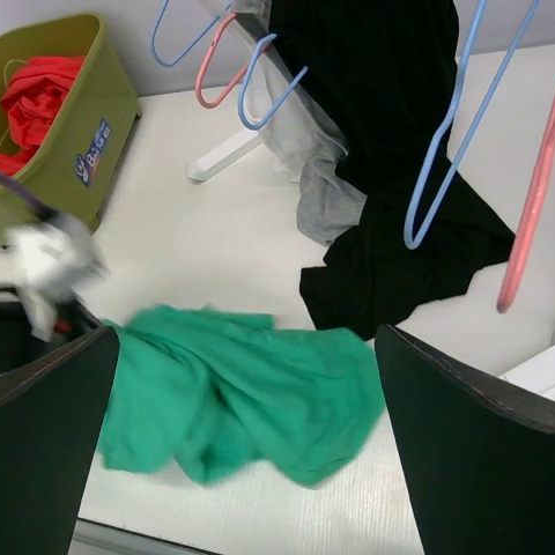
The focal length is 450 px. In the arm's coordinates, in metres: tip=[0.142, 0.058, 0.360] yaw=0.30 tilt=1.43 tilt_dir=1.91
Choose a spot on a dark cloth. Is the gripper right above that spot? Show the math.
Dark cloth: pixel (379, 57)
Spot straight below the gripper: (351, 478)
Error right in the image ≈ 0.084 m
Error up in the image ≈ 0.312 m
Image right, in the arm's axes = (cos(yaw), sin(yaw)) = (cos(0.30), sin(0.30)) = (0.955, 0.296)
Image up, in the arm's axes = (-sin(yaw), cos(yaw)) = (-0.296, 0.955)
Move = error right × image right + error up × image up = 0.084 × (0.955, 0.296) + 0.312 × (-0.296, 0.955) = (-0.012, 0.323) m
Goal = tip + move = (0.142, 0.058) + (-0.012, 0.323) = (0.130, 0.381) m
Length of the move = √((-0.012)² + 0.323²) = 0.323 m
Lined up (within 0.02 m)? 0.323 ≥ 0.02, so no
